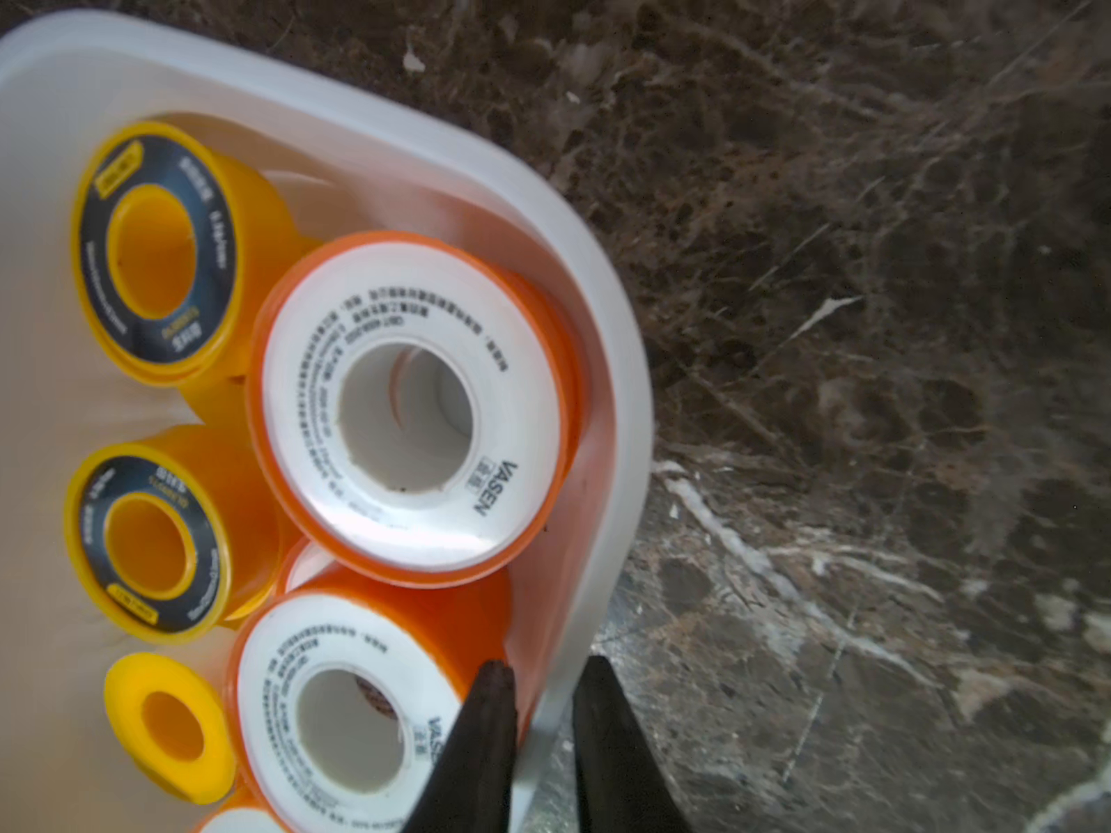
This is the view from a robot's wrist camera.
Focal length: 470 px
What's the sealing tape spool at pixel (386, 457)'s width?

2.8in.

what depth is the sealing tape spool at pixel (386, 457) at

4.2in.

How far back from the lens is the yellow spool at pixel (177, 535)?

5.2in.

